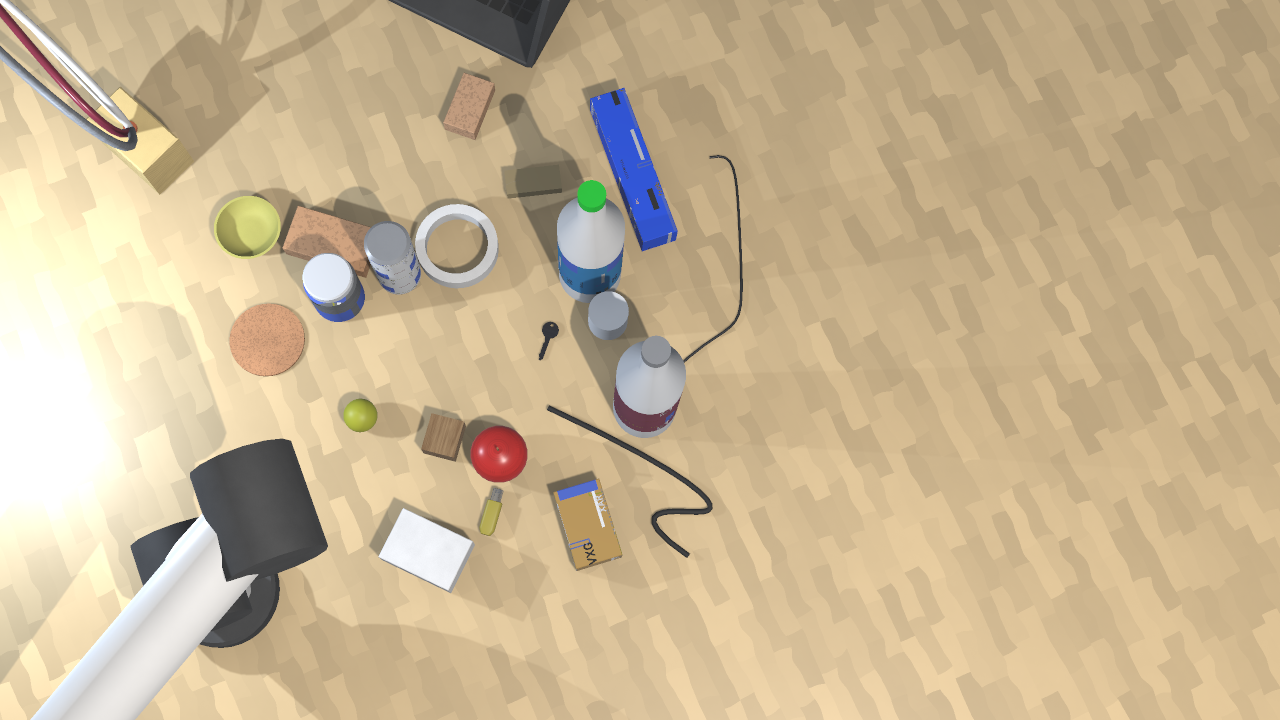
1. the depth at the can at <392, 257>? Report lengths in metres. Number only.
1.81
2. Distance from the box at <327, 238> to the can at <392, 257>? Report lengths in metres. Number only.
0.15
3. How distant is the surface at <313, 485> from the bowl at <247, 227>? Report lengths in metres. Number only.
0.33
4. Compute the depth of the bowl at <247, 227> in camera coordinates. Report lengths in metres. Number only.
1.95
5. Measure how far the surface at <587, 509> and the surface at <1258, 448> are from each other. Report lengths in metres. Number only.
0.82
